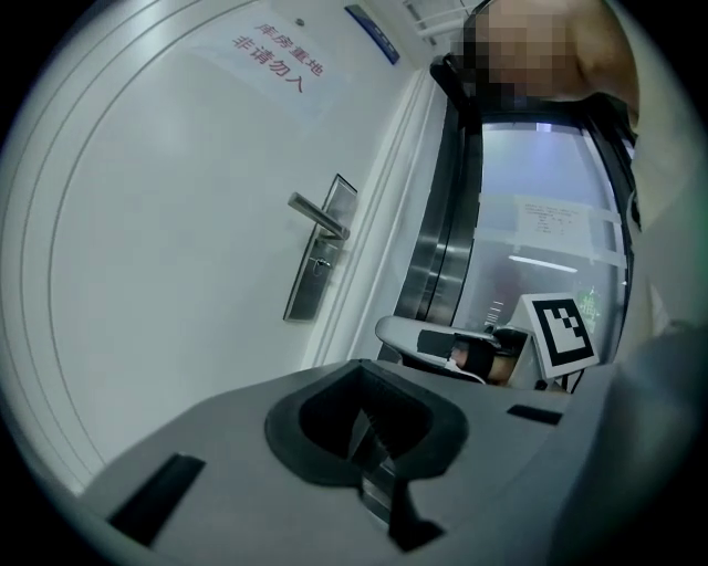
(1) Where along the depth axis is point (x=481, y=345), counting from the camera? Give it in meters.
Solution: 0.101m
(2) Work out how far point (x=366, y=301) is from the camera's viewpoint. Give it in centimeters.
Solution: 42.4cm
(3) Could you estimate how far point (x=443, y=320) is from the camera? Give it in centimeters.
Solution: 59.0cm
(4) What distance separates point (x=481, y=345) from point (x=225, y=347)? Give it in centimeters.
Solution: 36.7cm
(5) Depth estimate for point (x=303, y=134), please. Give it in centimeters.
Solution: 25.4cm
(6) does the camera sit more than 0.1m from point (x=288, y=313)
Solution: yes
